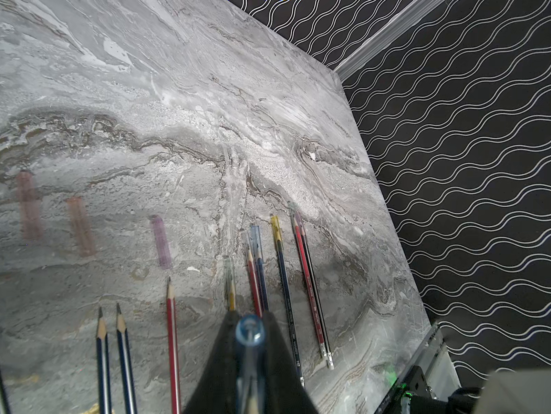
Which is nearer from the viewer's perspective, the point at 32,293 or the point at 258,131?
the point at 32,293

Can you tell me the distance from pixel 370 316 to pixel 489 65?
57.7cm

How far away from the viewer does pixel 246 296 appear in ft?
0.871

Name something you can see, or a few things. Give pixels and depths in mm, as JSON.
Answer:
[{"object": "table", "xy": [177, 107], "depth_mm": 272}]

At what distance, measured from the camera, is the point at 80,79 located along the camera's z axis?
7.91 inches

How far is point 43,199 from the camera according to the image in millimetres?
160

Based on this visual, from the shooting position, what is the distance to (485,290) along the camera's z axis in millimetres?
567

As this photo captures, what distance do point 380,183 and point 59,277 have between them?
2.428 ft

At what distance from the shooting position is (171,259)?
0.215 metres

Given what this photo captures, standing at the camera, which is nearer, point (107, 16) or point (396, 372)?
point (107, 16)

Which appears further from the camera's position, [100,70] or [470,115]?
[470,115]

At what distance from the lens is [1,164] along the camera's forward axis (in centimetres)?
14.8

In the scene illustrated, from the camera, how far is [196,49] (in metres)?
0.327

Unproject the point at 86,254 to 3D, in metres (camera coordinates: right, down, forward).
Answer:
(-0.149, 0.034, 0.168)

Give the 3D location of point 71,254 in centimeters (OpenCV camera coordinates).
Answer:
(-15.7, 3.4, 16.4)

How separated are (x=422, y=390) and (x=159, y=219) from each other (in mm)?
538

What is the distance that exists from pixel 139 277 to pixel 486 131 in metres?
0.720

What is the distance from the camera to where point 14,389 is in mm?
129
